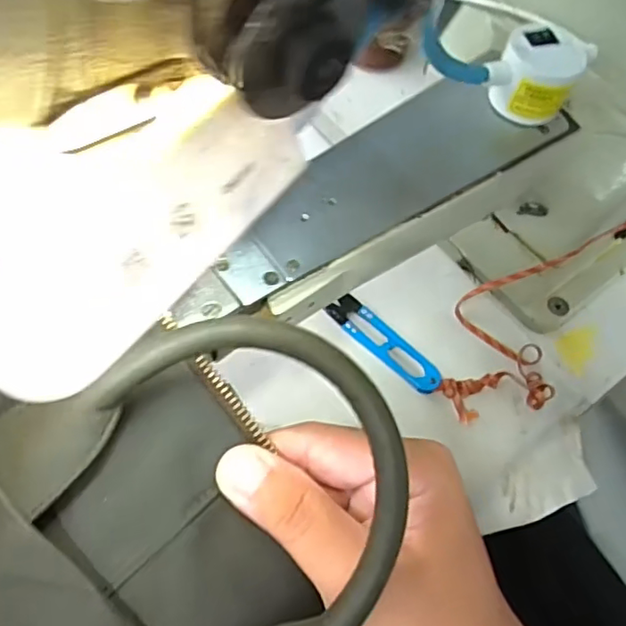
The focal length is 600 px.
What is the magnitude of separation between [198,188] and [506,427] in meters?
0.296

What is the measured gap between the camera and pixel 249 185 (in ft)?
0.409

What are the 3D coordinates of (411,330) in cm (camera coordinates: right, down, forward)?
(6.8, 1.2, 41.3)

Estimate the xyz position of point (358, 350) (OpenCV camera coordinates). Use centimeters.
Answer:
(2.8, 2.3, 37.6)

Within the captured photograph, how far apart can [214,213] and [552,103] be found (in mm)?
220

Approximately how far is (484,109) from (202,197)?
0.737 feet

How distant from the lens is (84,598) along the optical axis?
0.637ft

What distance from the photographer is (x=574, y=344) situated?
16.29 inches

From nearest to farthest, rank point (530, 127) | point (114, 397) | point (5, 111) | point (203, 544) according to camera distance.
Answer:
point (5, 111), point (114, 397), point (203, 544), point (530, 127)

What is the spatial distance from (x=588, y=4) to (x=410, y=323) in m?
0.211

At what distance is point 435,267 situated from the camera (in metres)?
0.417

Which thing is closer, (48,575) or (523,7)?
(48,575)

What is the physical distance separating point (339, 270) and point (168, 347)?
0.096 metres

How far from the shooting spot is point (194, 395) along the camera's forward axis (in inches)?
8.61

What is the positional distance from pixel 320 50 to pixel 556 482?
1.174 ft

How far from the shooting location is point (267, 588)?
0.203 m

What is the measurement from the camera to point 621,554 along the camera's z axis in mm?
748

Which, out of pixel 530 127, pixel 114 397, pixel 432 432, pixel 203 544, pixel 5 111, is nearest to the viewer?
pixel 5 111

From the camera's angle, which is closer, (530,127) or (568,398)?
(530,127)

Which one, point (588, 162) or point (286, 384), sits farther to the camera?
point (286, 384)

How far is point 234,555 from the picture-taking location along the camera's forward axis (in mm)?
206

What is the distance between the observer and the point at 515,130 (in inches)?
11.50

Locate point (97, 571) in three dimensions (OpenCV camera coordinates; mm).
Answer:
(-72, 87, 201)
